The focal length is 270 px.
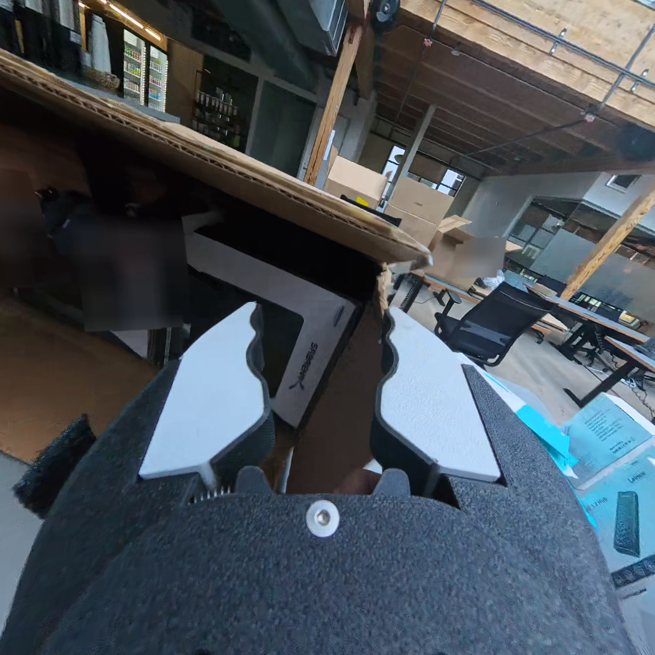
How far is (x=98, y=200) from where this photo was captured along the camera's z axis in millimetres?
228

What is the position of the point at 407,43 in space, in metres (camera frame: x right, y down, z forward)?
(1.256, -4.444, 4.295)

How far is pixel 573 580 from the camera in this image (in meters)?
0.046

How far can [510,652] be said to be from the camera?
1.43 inches

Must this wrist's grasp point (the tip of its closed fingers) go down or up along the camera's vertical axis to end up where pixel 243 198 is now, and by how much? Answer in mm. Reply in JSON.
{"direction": "up", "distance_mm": 82}

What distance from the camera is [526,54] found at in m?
3.552

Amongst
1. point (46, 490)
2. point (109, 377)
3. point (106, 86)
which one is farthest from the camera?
point (106, 86)

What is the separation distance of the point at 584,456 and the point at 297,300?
676 mm

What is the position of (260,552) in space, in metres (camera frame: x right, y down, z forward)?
(-0.011, 0.036, 0.044)

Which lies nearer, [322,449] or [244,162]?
[244,162]

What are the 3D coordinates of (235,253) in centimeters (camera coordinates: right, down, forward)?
(-10.3, -8.2, 30.8)

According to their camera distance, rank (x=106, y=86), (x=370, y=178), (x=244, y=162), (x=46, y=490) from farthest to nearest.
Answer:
(x=106, y=86) → (x=370, y=178) → (x=244, y=162) → (x=46, y=490)

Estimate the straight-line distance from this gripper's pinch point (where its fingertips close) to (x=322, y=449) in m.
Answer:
0.209

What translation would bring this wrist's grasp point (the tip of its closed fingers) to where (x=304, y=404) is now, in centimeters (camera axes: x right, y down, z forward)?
(-3.2, 11.9, 25.0)

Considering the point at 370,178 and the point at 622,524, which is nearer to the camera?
the point at 622,524

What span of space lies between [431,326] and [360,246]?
141.65 inches

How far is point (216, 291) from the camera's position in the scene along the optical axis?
13.23 inches

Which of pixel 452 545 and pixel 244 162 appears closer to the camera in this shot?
pixel 452 545

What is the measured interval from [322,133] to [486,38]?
2.353 metres

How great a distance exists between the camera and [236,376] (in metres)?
0.083

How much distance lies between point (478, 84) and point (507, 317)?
16.042 ft

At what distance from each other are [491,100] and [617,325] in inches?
170.70

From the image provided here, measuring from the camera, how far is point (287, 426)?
1.384 ft

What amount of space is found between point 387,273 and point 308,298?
9.7 cm

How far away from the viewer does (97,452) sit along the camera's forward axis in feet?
0.205

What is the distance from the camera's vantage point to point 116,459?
0.061 m

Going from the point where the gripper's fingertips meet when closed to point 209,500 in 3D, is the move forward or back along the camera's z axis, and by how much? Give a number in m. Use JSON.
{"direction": "back", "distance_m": 0.092}
